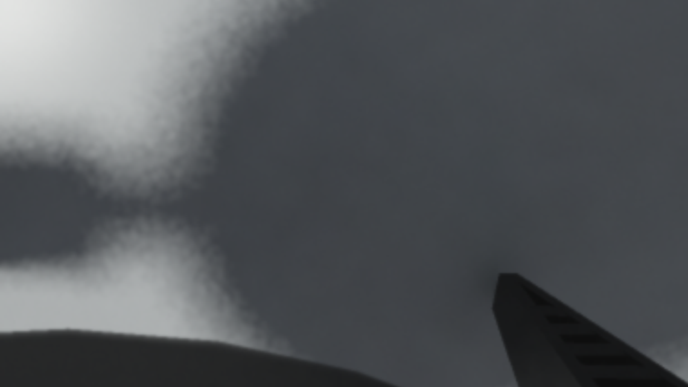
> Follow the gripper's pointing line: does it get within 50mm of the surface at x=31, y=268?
yes
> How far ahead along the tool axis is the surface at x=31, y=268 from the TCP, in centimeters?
About 0.5cm, forward only.
